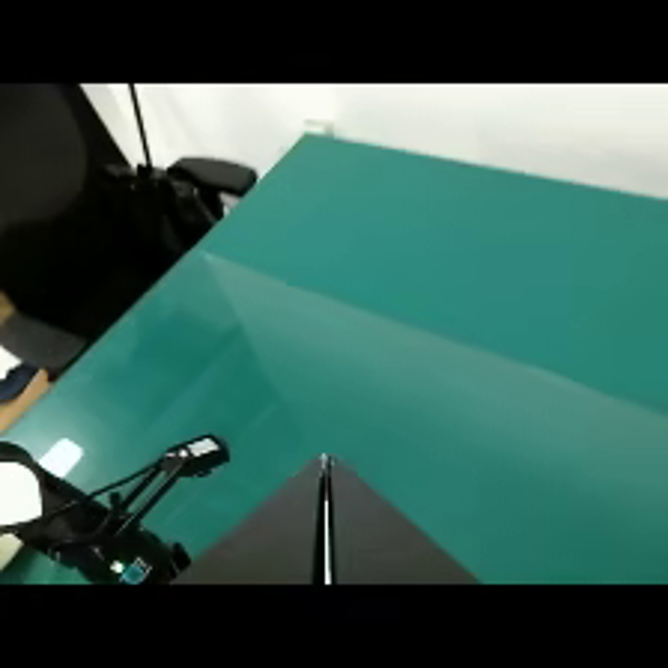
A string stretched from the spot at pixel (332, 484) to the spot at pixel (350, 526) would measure 2 cm.
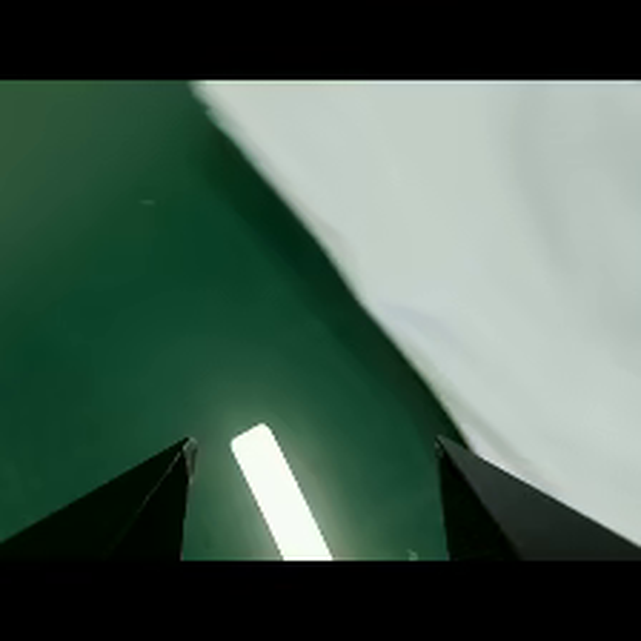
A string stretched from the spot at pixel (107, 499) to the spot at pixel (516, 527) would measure 8 cm.
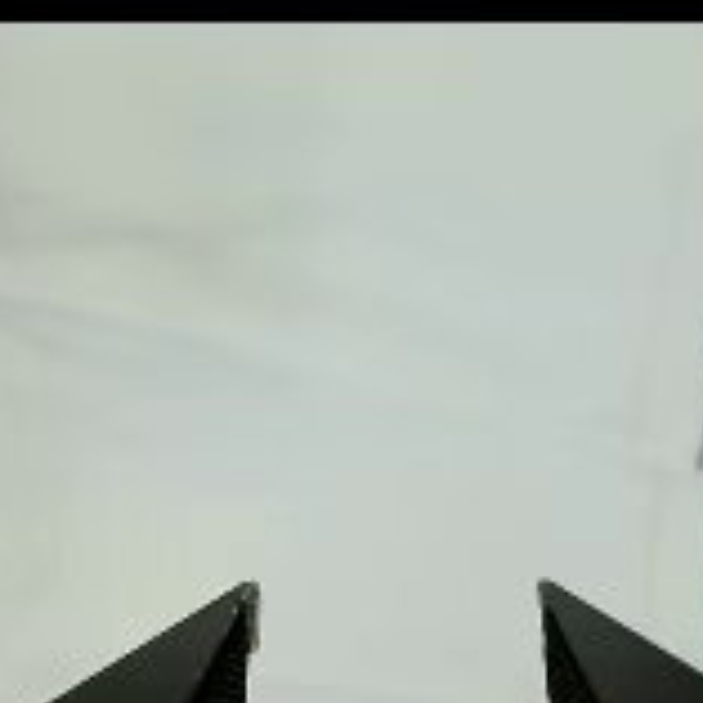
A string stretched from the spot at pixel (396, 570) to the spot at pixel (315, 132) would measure 16 cm.
